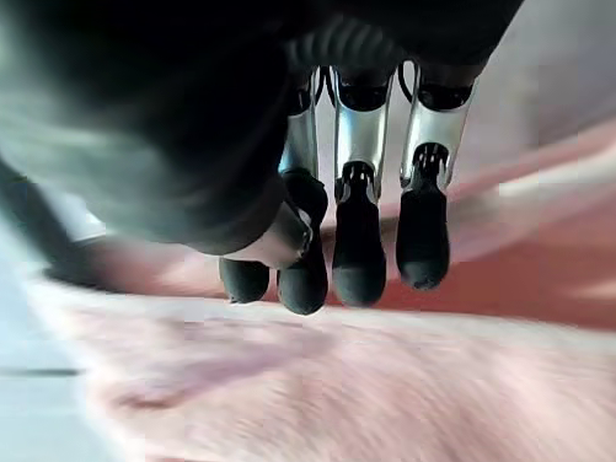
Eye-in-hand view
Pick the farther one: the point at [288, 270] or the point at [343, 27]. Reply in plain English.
Probably the point at [288, 270].
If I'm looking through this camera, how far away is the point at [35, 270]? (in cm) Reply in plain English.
23.3 cm or so.
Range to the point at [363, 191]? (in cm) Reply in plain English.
13.1 cm from the camera.
